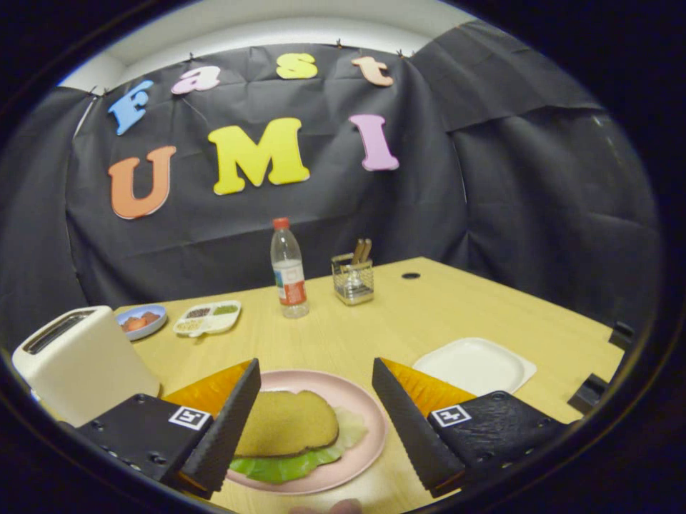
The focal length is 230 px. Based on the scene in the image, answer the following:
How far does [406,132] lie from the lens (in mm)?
871

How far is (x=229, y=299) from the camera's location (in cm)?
59.9

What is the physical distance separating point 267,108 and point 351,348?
0.988m

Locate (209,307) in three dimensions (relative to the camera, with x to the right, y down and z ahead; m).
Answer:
(-0.351, 0.154, 0.525)

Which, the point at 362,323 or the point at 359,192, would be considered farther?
the point at 359,192

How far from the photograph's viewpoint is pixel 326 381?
23.3 cm

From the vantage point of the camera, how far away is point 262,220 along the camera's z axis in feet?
2.548

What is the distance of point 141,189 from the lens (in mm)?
578

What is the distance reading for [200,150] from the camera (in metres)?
0.651

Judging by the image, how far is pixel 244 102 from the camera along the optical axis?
66.5 centimetres

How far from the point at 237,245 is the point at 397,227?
0.641m

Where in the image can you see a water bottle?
(289, 270)

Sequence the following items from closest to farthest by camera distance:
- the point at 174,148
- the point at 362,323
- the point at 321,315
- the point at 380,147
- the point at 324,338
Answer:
the point at 324,338
the point at 362,323
the point at 321,315
the point at 174,148
the point at 380,147

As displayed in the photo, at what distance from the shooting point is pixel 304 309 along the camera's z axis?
0.480 m

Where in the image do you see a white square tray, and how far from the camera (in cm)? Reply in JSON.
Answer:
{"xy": [476, 365], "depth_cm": 23.0}

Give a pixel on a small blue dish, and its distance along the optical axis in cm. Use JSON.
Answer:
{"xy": [143, 320], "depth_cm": 39.7}

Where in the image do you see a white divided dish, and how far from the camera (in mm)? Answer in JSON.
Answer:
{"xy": [207, 318], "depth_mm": 453}

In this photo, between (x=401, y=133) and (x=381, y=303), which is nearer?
(x=381, y=303)

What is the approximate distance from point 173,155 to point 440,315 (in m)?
1.034

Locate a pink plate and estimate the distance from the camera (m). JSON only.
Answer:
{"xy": [360, 410], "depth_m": 0.187}

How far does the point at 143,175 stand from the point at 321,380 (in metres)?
0.971

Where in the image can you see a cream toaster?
(81, 360)

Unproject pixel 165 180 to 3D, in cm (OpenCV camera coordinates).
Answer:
(-65.0, -33.4, 61.8)
